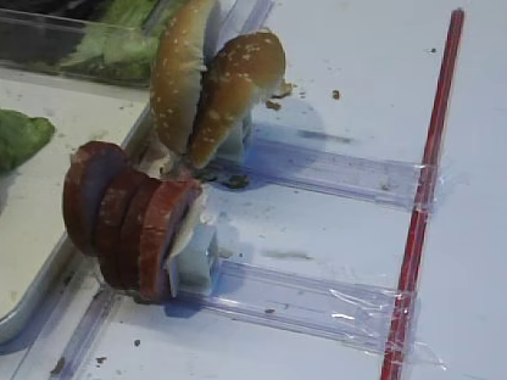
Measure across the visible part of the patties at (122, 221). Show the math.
Physical span: about 5.5 cm
Edge pixels: (62, 201), (174, 238)
Apparent span = sqrt((174 - 62)^2 + (238 - 201)^2) = 118 px
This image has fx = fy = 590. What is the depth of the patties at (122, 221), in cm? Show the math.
Distance = focal length * physical span / apparent span = 590 * 5.5 / 118 = 27.5 cm
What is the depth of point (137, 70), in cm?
43.4
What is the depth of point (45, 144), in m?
0.410
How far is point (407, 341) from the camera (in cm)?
33.1
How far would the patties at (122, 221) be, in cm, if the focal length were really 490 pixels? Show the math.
Distance = focal length * physical span / apparent span = 490 * 5.5 / 118 = 22.8 cm
